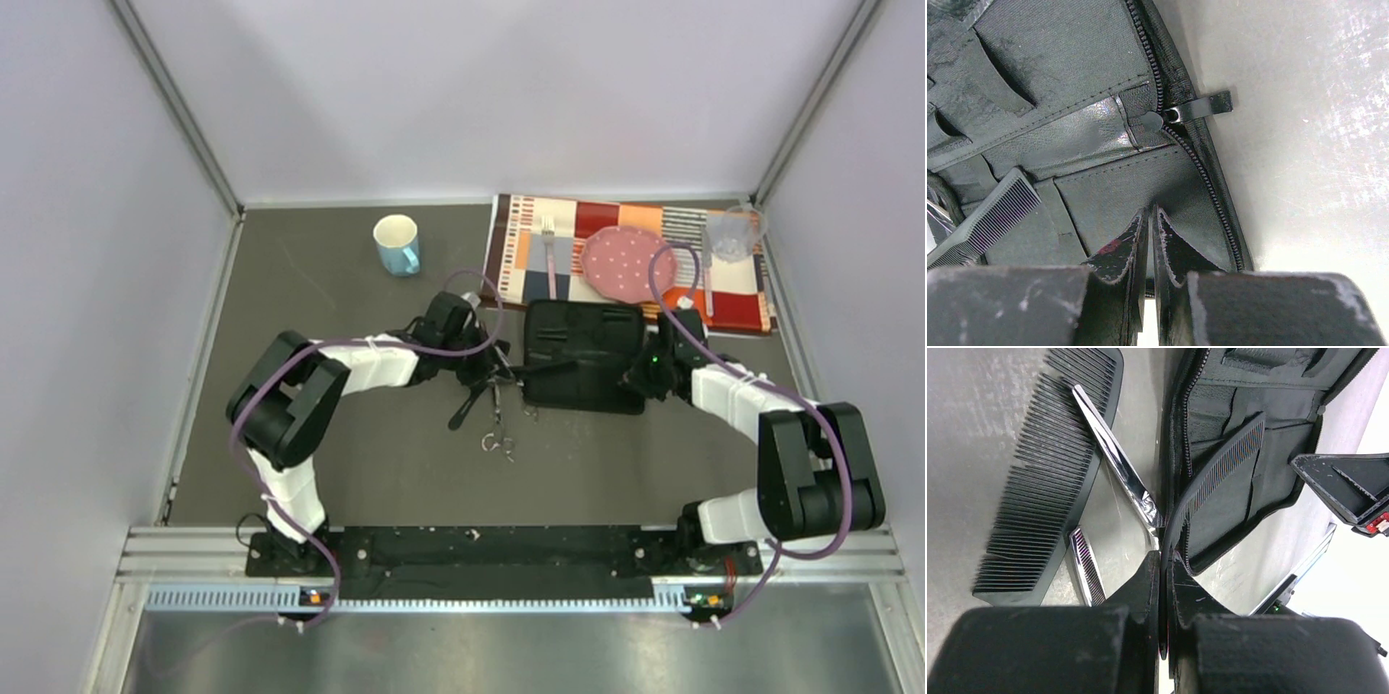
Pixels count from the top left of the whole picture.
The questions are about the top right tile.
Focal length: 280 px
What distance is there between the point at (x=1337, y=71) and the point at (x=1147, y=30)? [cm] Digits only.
7.3

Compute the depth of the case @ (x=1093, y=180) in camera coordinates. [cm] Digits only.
15.8

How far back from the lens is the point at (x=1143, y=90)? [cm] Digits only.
12.4

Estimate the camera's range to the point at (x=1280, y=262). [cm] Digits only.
13.9

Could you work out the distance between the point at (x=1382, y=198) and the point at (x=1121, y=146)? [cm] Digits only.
11.4

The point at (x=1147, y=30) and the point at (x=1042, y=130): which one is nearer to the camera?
point at (x=1147, y=30)

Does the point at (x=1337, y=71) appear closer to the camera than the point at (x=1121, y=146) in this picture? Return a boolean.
true

